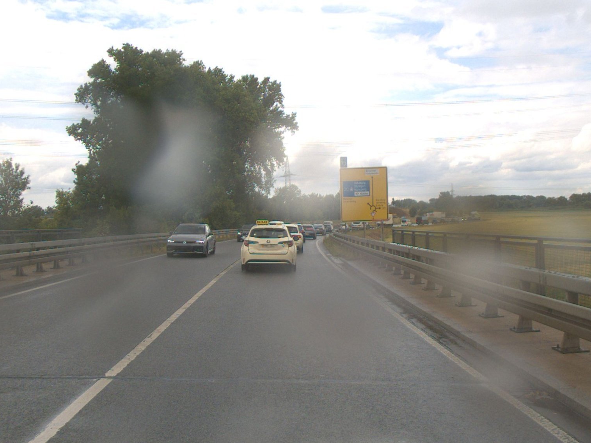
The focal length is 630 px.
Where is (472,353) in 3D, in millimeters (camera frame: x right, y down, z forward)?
(2134, 1511, 7658)

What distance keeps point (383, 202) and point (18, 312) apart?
4569 cm

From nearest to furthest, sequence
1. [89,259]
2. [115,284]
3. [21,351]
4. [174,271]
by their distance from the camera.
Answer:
1. [21,351]
2. [115,284]
3. [174,271]
4. [89,259]

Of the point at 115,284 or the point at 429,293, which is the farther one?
the point at 115,284

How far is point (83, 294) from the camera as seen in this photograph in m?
13.3

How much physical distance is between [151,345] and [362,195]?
47503 mm

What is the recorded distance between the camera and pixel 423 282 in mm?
15444

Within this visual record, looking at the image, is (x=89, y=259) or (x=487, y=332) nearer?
(x=487, y=332)

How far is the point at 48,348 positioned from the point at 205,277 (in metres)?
10.3

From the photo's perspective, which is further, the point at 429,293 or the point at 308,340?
the point at 429,293

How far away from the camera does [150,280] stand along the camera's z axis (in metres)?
16.5

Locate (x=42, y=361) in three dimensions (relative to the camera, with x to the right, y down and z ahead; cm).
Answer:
(-275, 145, 680)

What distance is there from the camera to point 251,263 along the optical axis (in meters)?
19.1

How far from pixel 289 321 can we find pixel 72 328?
3291 mm

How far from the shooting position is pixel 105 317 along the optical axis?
10159mm

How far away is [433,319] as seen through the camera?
10505mm

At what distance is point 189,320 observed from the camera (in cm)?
999

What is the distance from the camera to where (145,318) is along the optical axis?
10139 millimetres

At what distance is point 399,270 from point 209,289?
5907 millimetres

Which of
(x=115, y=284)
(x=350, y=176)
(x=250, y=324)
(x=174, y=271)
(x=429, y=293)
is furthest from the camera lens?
(x=350, y=176)

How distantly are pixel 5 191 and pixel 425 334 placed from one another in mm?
56165

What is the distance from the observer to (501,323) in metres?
9.25

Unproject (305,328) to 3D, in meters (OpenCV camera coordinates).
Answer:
(0.15, 1.52, 9.37)
